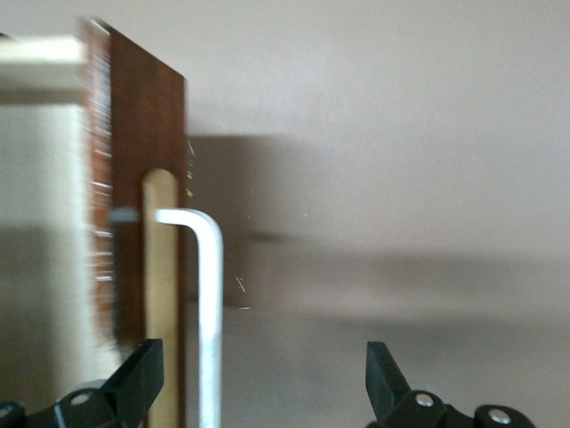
Operator: What translation of the gripper, in its own frame, lands the fingertips on the white U-shaped bar handle?
Robot: Move 28 mm to the left, 58 mm up and 3 mm forward.
